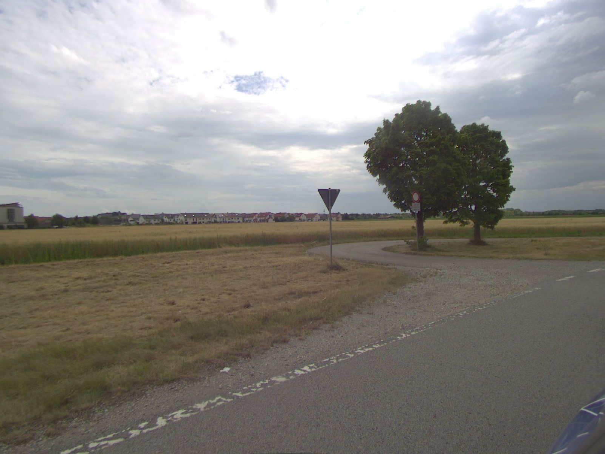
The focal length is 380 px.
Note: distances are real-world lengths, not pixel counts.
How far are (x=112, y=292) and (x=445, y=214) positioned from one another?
2255 centimetres

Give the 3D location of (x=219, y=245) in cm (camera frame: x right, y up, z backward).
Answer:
(-524, -114, -2341)

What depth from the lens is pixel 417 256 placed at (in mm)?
17099

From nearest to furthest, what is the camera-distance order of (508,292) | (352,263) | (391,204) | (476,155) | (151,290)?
(508,292), (151,290), (352,263), (391,204), (476,155)

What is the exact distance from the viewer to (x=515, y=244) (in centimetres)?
2411

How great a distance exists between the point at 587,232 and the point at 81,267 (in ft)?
130

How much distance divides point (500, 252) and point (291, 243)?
43.9 ft

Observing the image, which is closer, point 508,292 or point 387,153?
point 508,292

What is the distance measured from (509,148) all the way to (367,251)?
14.2 m

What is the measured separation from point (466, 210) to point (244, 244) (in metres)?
14.5

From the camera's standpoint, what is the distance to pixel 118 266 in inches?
534

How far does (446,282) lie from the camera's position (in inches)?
400

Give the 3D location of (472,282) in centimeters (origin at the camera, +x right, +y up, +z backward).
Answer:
(442, -138, -993)

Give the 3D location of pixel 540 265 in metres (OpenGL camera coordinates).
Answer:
(8.28, -1.29, -13.33)

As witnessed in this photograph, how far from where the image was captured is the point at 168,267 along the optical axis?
13.3 m

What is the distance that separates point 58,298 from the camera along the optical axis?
8.40 meters

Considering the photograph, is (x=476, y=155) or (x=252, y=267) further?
(x=476, y=155)

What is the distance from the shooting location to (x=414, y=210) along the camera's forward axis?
2289cm

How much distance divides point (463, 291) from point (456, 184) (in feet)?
45.0

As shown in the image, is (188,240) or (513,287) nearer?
(513,287)

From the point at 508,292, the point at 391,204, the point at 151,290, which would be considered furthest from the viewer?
the point at 391,204

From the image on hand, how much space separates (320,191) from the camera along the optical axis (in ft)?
41.4

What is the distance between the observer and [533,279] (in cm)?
1020
